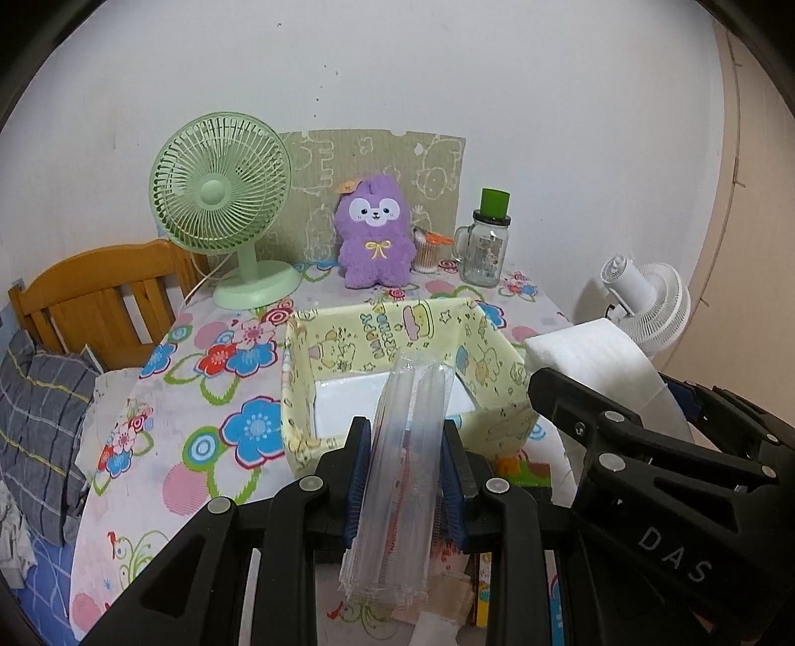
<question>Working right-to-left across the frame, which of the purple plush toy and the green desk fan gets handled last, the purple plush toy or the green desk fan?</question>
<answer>the green desk fan</answer>
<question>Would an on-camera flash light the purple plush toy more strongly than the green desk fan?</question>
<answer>no</answer>
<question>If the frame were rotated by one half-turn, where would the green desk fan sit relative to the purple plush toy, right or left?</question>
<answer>right</answer>
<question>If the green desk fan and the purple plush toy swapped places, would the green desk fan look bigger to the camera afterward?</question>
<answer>no</answer>
